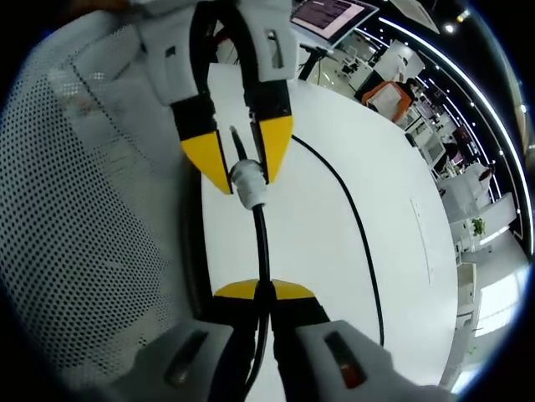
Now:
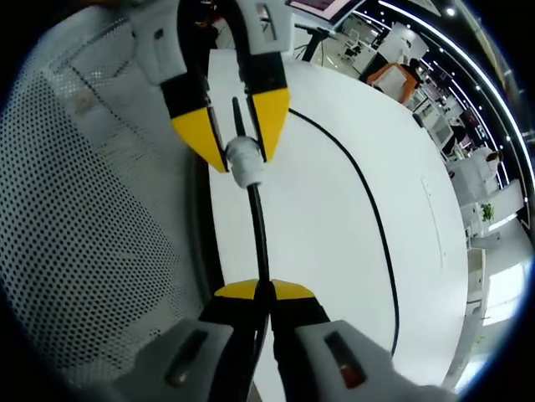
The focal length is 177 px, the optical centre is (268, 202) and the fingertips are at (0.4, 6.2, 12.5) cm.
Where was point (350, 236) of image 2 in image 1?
[335, 253]
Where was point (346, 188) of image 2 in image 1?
[333, 208]
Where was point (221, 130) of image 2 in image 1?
[226, 152]
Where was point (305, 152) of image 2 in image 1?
[296, 172]
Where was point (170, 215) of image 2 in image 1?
[161, 224]
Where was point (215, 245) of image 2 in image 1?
[204, 255]
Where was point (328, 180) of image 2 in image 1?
[316, 200]
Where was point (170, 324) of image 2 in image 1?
[157, 332]
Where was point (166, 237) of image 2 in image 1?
[156, 246]
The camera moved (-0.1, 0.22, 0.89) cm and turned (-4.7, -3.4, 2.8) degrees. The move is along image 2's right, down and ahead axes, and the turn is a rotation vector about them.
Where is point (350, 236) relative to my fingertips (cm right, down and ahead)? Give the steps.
Match in image 1: (335, 253)
Lens distortion: small
Corrected for the turn = (335, 253) rotated by (4.7, 3.4, -2.8) degrees = (348, 235)
Disparity in x = 348 - 350 = -2 px, too small to triangulate
Depth ~ 22.9 cm
Right of the camera ~ 11.7 cm
Down from the camera ~ 4.8 cm
From the fingertips = (right, down, depth) - fingertips = (11.7, 4.8, 22.9) - (0.4, 6.2, 12.5) = (11.3, -1.4, 10.4) cm
Would closing now pinch that exact spot? no
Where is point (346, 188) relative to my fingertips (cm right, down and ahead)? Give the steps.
Match in image 1: (333, 208)
Lens distortion: small
Corrected for the turn = (333, 208) rotated by (4.7, 3.4, -2.8) degrees = (345, 190)
Disparity in y = 190 - 188 = 2 px, too small to triangulate
Depth ~ 25.6 cm
Right of the camera ~ 12.2 cm
Down from the camera ~ -2.2 cm
From the fingertips = (right, down, depth) - fingertips = (12.2, -2.2, 25.6) - (0.4, 6.2, 12.5) = (11.8, -8.4, 13.1) cm
Would closing now pinch that exact spot? no
